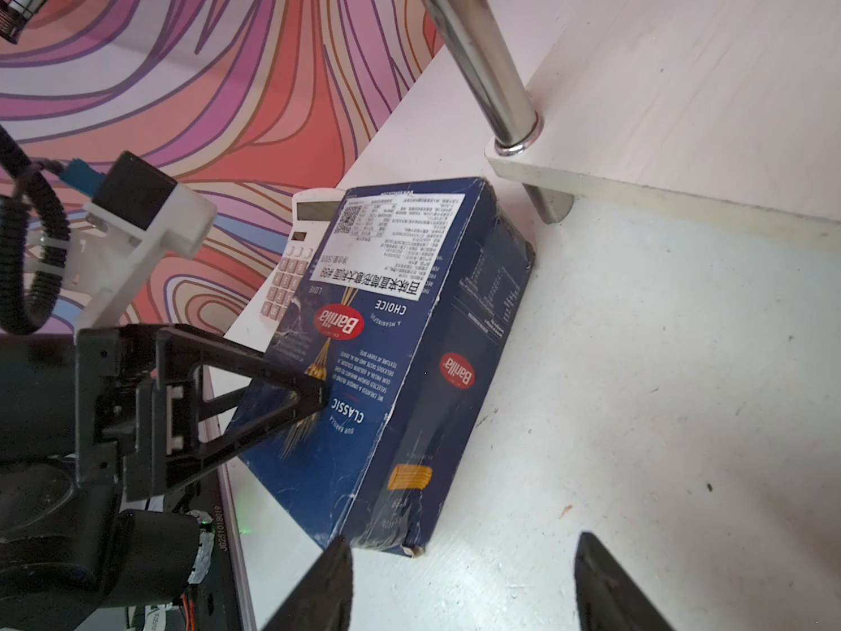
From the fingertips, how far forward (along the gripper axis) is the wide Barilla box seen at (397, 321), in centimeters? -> 12.9 centimeters.
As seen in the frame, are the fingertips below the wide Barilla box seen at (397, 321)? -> Yes.
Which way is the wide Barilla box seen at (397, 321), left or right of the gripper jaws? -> Confirmed: left.
